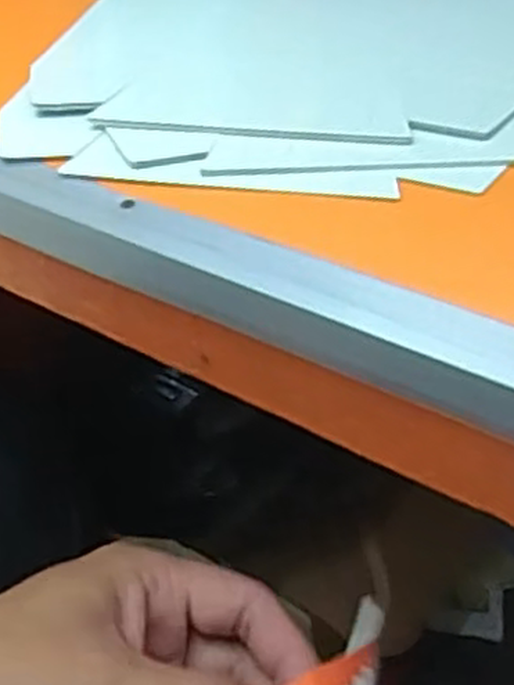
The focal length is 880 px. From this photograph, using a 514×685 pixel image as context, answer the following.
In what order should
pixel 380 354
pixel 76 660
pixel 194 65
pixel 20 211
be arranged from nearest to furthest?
pixel 380 354, pixel 76 660, pixel 20 211, pixel 194 65

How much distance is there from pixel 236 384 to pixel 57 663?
9.2cm

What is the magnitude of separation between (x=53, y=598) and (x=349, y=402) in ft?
0.345

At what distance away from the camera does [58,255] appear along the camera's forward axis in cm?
27.5

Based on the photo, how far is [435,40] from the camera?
418 mm

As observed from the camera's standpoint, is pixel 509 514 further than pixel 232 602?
No

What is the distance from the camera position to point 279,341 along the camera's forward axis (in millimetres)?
237

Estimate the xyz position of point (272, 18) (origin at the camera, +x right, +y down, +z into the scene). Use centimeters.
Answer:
(0.7, -15.7, 42.0)

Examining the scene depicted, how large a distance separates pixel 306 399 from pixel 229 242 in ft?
0.161

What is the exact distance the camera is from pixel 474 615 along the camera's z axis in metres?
0.791

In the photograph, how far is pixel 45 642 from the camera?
0.813 feet

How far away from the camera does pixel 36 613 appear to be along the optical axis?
25.5 cm

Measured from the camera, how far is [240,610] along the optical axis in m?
0.282

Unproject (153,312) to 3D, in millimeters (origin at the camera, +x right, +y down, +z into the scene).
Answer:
(-31, -9, 266)

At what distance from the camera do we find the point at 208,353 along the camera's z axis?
0.873 feet

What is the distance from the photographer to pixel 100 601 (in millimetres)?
263

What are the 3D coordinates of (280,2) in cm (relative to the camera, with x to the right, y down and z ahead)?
(1.1, -16.6, 42.1)

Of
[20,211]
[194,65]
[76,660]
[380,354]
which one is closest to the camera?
[380,354]

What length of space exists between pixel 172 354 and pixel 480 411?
0.346 ft

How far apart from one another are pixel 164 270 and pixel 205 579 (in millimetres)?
102

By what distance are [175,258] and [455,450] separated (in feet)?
0.295

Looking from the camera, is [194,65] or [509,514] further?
[194,65]

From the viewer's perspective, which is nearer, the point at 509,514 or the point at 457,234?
the point at 509,514
